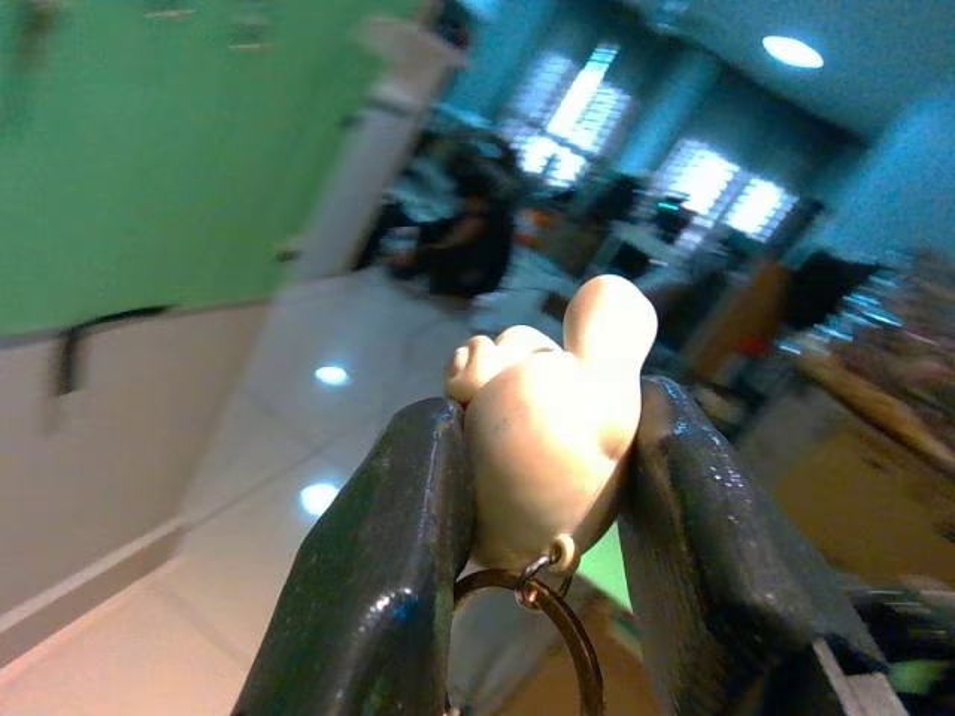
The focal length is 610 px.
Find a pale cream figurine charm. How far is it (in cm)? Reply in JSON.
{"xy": [555, 418], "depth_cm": 8.2}
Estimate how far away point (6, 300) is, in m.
0.472
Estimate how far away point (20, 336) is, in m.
0.507
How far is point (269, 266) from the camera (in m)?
0.787
